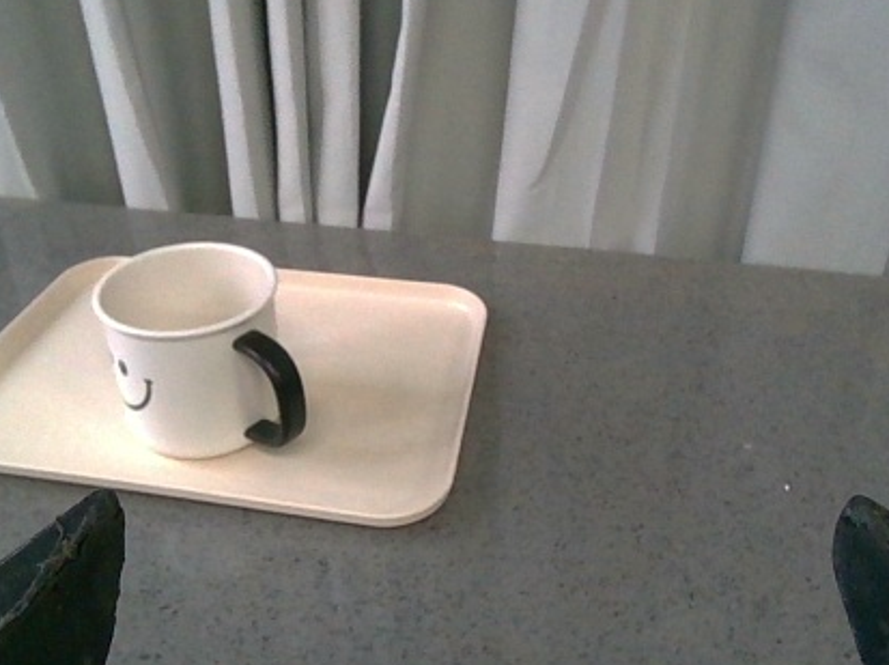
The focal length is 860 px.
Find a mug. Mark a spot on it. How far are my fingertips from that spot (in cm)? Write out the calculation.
Where the fingertips would meet: pixel (477, 519), depth ≈ 10.0 cm
Mug: pixel (186, 310), depth ≈ 49.7 cm
Forward = object depth - fingertip depth = 49.7 - 10.0 = 39.7 cm
Right of the fingertips ≈ -13.7 cm
Down from the fingertips ≈ -3.2 cm
Straight-line distance = sqrt(forward^2 + right^2 + down^2) = sqrt(39.7^2 + (-13.7)^2 + (-3.2)^2) = 42.1 cm
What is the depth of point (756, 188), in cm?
61.9
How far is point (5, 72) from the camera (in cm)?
70.2
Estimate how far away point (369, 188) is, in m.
0.692
